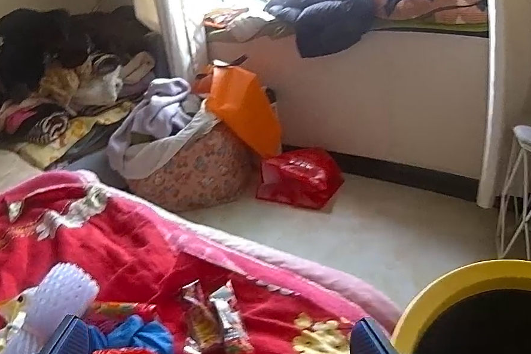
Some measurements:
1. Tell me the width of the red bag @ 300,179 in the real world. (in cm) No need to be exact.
About 35 centimetres.
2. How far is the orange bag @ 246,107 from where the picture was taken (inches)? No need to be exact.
Approximately 56 inches.
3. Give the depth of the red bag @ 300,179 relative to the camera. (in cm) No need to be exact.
I'd say 141 centimetres.
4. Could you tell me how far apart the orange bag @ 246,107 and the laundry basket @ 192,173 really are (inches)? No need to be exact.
About 14 inches apart.
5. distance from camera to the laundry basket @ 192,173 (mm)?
Depth: 1460 millimetres.
